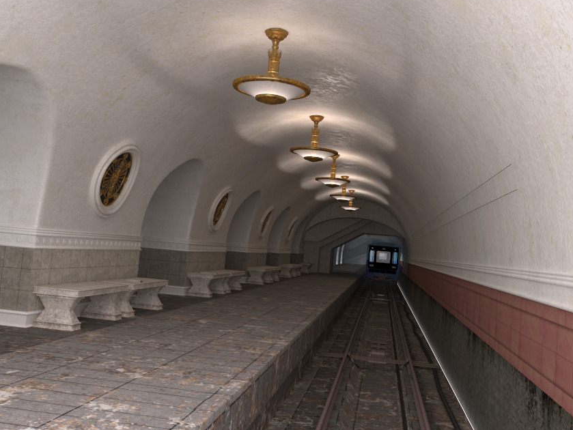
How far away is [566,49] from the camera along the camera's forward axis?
3.48 meters

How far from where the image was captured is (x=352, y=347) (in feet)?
45.9

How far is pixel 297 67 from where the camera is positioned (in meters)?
9.25

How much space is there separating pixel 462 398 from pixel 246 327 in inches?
145

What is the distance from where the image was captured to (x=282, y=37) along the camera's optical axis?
7.74 meters

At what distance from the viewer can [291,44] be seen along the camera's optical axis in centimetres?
823

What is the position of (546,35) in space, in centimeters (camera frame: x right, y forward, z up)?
(159, 366, 110)

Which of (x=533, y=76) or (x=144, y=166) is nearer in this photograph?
(x=533, y=76)

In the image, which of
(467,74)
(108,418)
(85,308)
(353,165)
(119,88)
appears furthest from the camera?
(353,165)

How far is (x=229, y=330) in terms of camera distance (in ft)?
28.7

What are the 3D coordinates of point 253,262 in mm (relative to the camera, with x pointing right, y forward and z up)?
(-1122, 20391, -1589)

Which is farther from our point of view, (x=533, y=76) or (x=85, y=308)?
(x=85, y=308)

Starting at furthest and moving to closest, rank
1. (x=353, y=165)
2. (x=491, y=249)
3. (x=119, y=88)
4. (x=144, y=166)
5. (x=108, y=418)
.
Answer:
(x=353, y=165) → (x=144, y=166) → (x=119, y=88) → (x=491, y=249) → (x=108, y=418)

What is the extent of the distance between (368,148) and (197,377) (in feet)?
33.5

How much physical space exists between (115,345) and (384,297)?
28856 mm

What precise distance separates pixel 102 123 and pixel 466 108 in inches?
187

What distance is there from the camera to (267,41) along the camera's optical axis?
8164 millimetres

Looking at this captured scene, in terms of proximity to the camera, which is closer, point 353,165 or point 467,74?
point 467,74

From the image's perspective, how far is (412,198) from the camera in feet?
55.7

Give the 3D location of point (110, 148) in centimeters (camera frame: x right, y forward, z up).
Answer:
(-254, 875, 96)

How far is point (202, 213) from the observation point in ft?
46.3

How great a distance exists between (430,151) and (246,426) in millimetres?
5800

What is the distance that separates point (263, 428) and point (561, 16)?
5882 mm
